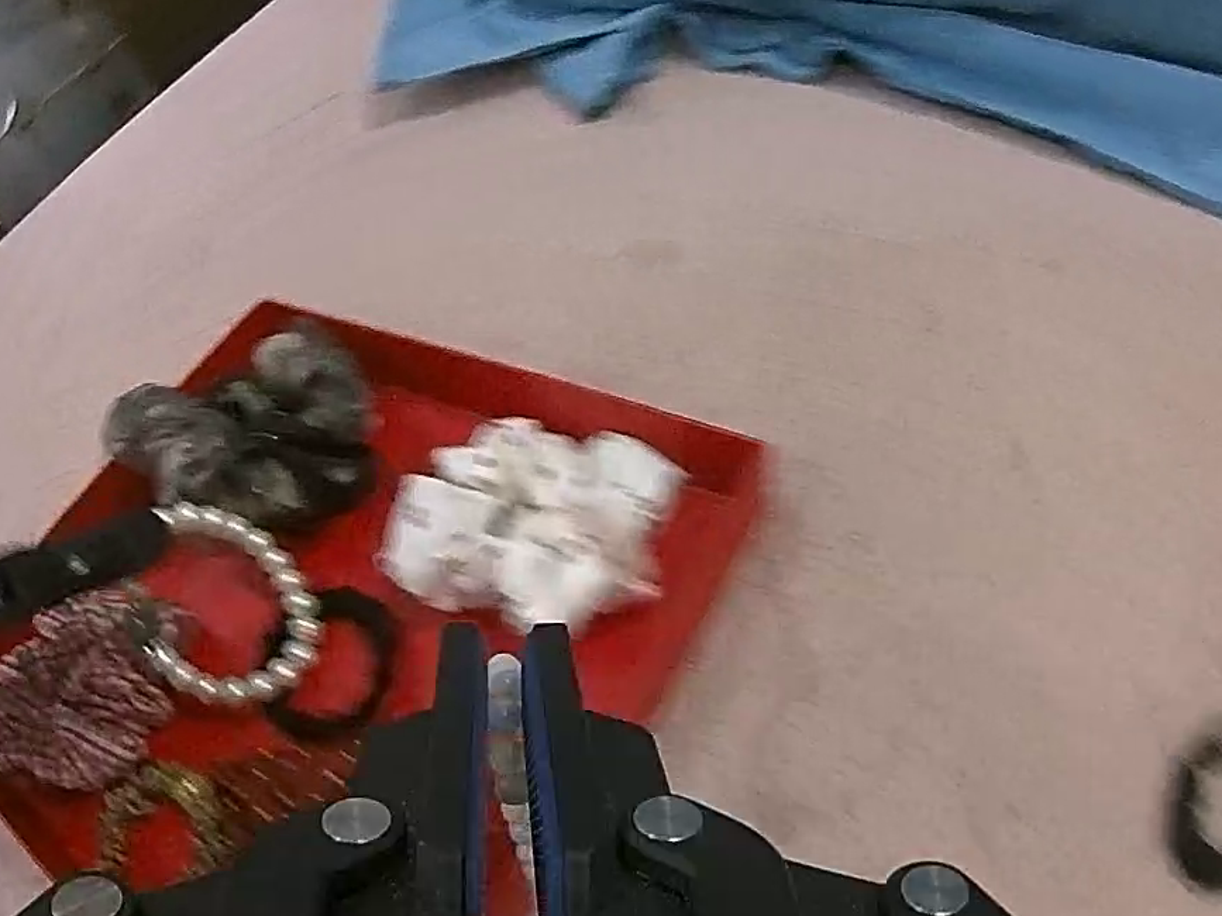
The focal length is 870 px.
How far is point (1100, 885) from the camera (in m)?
0.17
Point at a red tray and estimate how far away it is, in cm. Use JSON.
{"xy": [716, 534], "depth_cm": 23.9}
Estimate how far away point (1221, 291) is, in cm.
26.5
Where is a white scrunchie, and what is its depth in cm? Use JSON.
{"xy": [533, 520], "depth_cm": 25.5}
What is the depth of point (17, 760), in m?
0.25
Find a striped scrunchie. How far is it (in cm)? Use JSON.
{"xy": [82, 703], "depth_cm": 26.4}
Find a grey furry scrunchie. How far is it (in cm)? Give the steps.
Pixel: (251, 436)
Opposite edges: (153, 488), (371, 396)
Apparent size = sqrt((371 - 153)**2 + (488 - 396)**2) = 237 px
True size ~ 8.6 cm
Distance from the camera = focal length * true size / apparent size = 870 * 8.6 / 237 = 31.6 cm
